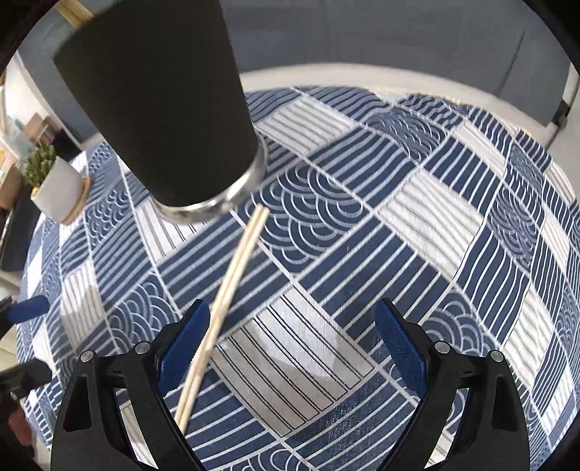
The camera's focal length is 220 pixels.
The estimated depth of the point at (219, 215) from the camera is 0.163 meters.
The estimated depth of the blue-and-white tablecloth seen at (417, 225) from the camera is 0.142 meters.
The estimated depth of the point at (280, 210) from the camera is 0.159 meters.
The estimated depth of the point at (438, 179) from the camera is 0.156 meters.
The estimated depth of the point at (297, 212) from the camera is 0.157 meters.
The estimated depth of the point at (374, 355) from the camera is 0.111 meters.
